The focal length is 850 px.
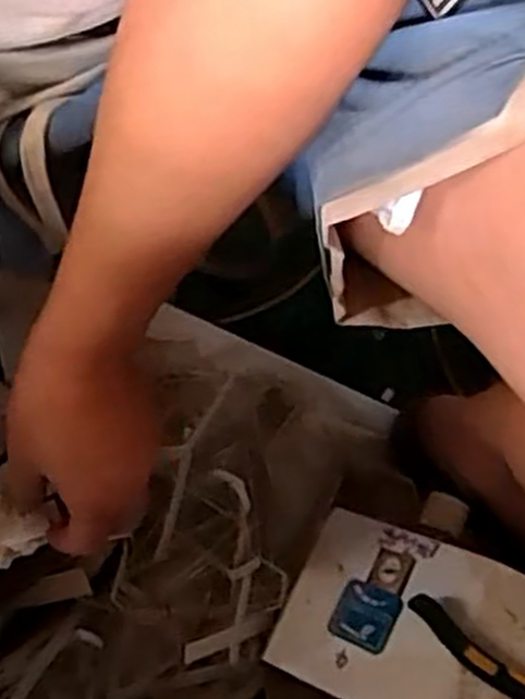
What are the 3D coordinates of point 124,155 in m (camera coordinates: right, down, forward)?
(-0.055, -0.077, 0.344)

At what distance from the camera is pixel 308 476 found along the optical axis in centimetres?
68.6

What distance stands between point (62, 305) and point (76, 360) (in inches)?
1.15

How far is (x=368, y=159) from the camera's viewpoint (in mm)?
322

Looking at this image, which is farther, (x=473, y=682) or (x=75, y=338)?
(x=473, y=682)

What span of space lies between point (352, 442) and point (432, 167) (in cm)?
42.0

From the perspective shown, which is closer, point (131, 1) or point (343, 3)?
point (343, 3)

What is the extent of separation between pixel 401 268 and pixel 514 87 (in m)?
0.101

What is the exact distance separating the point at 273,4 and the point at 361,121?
0.062 m

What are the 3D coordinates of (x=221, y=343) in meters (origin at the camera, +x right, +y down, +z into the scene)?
(-0.035, -0.004, 0.722)

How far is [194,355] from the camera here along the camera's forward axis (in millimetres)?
712

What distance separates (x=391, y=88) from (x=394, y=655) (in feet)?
1.180

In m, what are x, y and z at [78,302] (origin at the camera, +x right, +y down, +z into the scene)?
(-0.087, -0.022, 0.402)

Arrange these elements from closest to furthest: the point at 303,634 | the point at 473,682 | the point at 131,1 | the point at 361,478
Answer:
the point at 131,1 → the point at 473,682 → the point at 303,634 → the point at 361,478

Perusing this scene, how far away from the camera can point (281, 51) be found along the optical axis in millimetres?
290

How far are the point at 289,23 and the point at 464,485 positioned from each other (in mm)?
418

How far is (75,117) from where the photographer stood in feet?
1.346

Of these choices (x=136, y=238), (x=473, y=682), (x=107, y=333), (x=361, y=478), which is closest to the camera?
(x=136, y=238)

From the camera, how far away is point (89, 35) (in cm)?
38.0

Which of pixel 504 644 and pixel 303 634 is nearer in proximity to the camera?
pixel 504 644

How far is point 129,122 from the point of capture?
336mm

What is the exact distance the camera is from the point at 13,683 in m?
0.569

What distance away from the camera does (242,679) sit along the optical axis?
2.049ft
